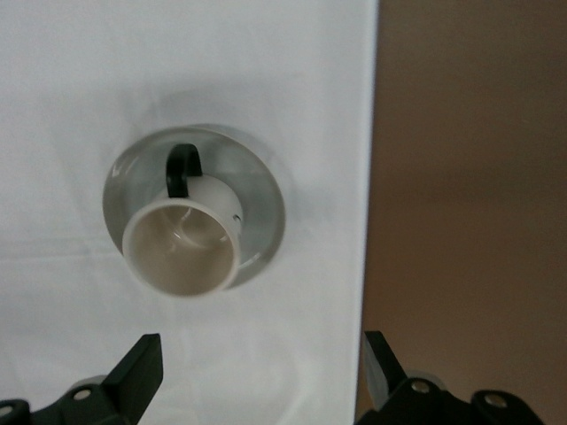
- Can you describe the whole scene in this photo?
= A white mug with a black handle is on a gray plate, which rests on a white surface. To the right of the white surface is a plain brown area. Two black gripper fingers show at the bottom of the view.
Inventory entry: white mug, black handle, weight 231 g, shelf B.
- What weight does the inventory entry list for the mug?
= The entry lists a weight of 231 g.
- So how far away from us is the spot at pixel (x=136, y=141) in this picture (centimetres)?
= 33.2
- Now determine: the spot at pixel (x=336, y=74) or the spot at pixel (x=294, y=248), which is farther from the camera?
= spot at pixel (x=294, y=248)
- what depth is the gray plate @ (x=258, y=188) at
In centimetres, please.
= 34.3
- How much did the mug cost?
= I can't tell the mug's price from the photo.
